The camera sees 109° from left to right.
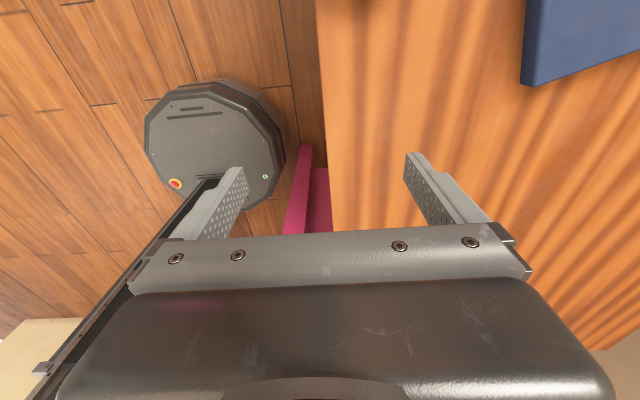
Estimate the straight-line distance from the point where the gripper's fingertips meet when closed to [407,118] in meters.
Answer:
0.191

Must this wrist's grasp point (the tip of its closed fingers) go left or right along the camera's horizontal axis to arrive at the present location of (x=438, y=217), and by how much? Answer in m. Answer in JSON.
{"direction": "right", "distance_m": 0.053}

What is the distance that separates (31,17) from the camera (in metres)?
0.848

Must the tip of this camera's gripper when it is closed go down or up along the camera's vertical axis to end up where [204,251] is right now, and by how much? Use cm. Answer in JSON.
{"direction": "down", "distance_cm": 3.6}

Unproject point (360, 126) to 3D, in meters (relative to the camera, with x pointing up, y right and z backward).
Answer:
(0.096, 0.053, -0.302)

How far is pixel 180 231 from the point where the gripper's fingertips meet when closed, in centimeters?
9.4

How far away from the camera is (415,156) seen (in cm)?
14.6

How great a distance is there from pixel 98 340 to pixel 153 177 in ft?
4.762

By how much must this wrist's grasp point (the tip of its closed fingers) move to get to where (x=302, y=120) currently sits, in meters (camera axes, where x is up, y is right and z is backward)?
(0.341, -0.082, -0.886)

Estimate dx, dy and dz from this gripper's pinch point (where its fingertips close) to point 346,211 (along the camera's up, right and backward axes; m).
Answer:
(-0.038, 0.041, -0.221)

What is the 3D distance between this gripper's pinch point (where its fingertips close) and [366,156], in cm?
18.0

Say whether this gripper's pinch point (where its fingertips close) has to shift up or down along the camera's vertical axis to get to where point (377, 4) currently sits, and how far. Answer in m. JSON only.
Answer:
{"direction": "up", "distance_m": 0.176}

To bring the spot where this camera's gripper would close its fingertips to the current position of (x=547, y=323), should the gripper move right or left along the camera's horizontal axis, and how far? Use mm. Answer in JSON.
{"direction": "right", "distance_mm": 45}

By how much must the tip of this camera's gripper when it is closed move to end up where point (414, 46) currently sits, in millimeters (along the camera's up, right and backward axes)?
(147, 100, -88)

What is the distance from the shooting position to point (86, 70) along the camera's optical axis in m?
0.945

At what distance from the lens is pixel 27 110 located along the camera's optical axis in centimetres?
104.0

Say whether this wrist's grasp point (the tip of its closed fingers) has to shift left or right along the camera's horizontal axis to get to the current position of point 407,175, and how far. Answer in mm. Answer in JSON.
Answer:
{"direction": "right", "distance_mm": 55}

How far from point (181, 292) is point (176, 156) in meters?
0.974

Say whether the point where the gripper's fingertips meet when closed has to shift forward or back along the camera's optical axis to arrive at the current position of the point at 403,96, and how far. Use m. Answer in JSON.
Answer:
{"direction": "forward", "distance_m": 0.117}

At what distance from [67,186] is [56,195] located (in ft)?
0.389
